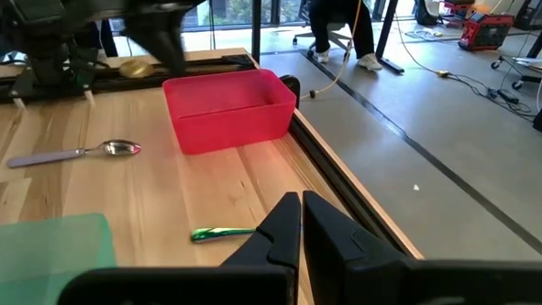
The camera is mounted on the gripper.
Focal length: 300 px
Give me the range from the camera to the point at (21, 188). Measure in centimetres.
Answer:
~36.3 centimetres.
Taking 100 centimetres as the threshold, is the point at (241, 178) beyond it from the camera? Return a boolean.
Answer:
False
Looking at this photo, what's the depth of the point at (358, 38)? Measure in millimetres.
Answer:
~2870 millimetres.
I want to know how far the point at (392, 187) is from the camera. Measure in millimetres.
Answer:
~1637 millimetres.
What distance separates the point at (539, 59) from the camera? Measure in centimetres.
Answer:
~283.3 centimetres.
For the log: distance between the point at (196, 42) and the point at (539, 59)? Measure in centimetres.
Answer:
~338.7 centimetres.
